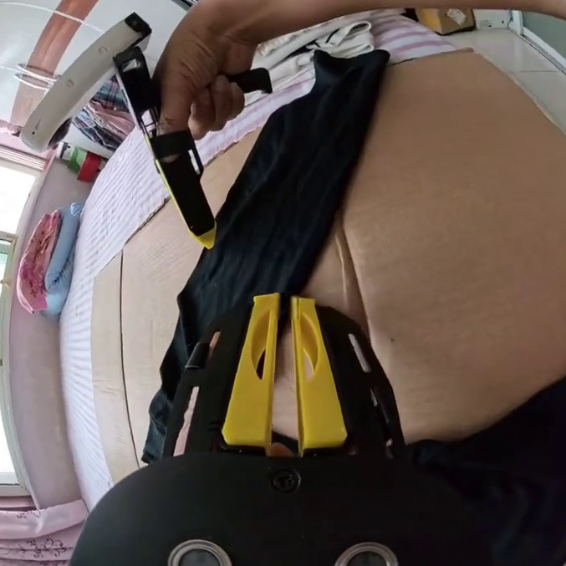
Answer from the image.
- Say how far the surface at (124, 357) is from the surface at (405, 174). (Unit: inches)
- ~28 inches.
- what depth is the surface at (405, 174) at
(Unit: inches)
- ~9 inches.
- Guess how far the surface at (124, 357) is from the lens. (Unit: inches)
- ~21 inches.
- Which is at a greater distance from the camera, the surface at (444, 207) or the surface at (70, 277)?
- The surface at (70, 277).
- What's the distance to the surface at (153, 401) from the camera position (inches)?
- ~16 inches.
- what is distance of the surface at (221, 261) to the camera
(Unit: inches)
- ~14 inches.
